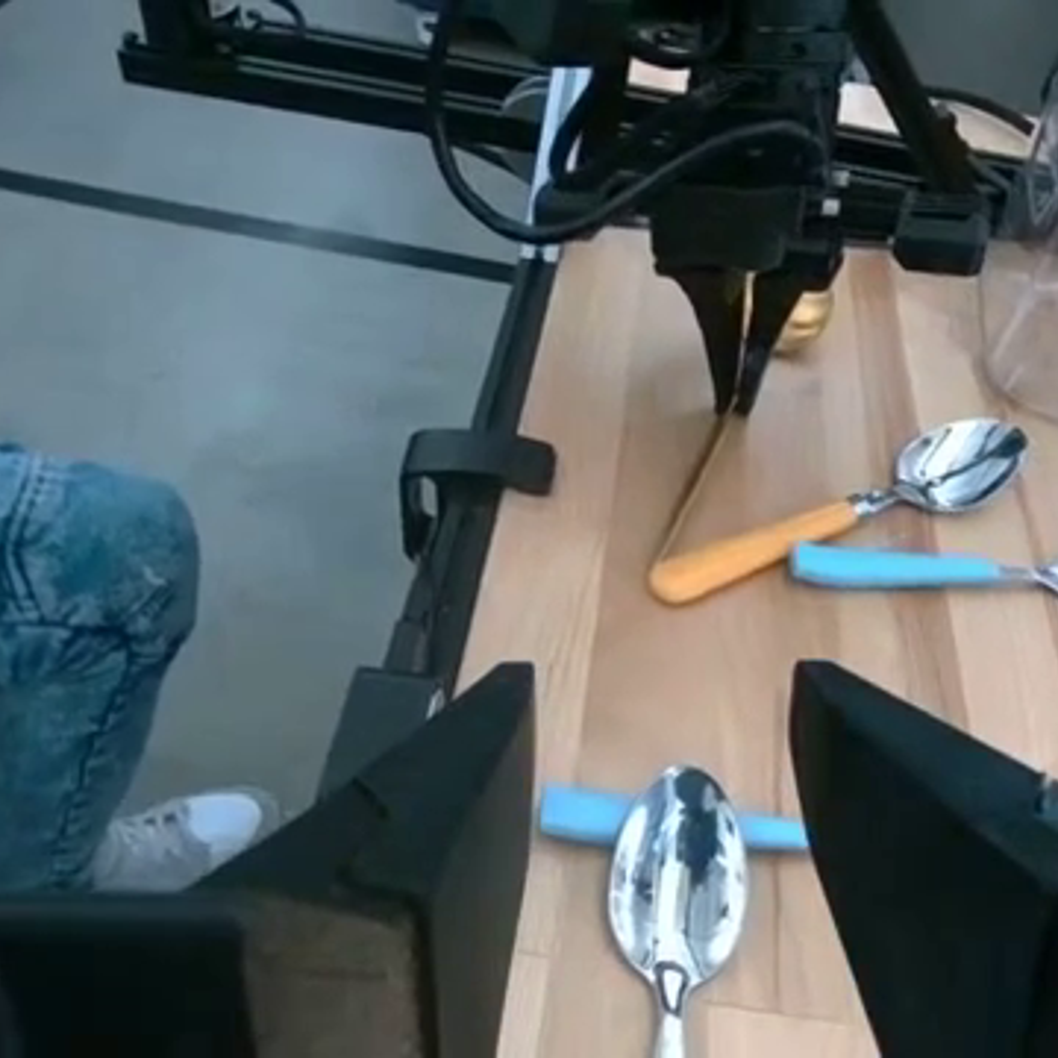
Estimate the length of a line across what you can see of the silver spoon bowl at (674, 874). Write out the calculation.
Actual size ≈ 4.0 cm
Opposite edges: (609, 911), (745, 911)
Size in pixels = 745 − 609 = 136 px
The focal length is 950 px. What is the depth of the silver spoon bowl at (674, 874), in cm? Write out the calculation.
Depth = focal length × actual size ÷ size in pixels = 950 × 4.0 ÷ 136 = 27.9 cm
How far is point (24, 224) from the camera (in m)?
1.795
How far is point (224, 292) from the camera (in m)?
1.735
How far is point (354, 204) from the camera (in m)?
1.963
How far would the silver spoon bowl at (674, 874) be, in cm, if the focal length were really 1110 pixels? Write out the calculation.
Depth = focal length × actual size ÷ size in pixels = 1110 × 4.0 ÷ 136 = 32.6 cm
